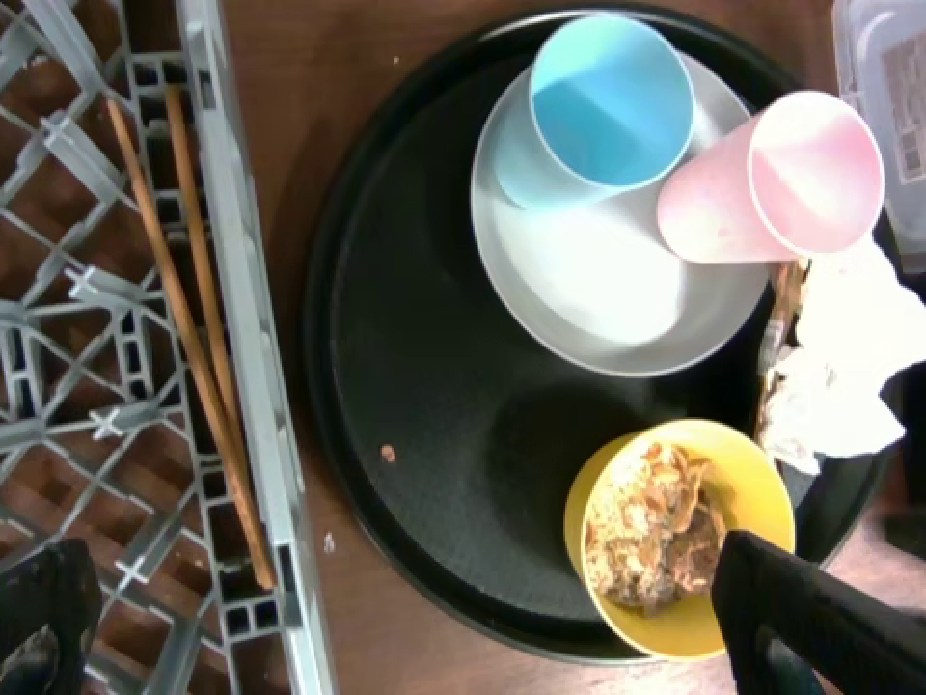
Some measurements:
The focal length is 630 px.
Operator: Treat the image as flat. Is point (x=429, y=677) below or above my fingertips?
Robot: In the image, point (x=429, y=677) is below the fingertips.
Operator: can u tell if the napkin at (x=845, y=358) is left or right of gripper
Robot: Going by the photo, right.
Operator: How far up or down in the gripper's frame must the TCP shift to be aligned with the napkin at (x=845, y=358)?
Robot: Move 0.077 m down.
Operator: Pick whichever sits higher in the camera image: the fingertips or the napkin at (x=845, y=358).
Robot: The napkin at (x=845, y=358) is higher in the camera image.
